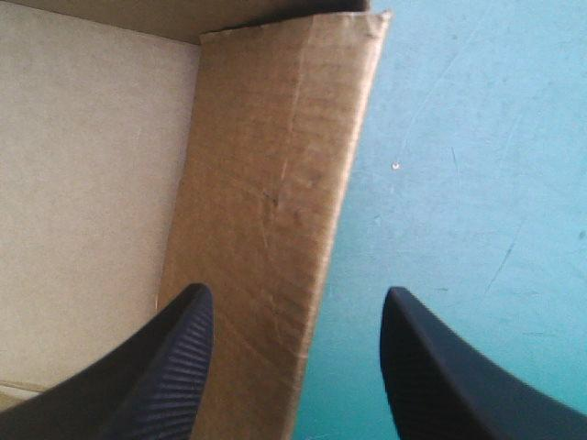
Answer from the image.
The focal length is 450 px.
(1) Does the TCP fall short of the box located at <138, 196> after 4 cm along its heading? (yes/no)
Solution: Yes.
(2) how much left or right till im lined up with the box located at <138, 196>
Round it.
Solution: My estimate is 7 cm to the left.
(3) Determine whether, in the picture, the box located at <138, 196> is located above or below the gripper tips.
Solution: In the picture, the box located at <138, 196> is above the gripper tips.
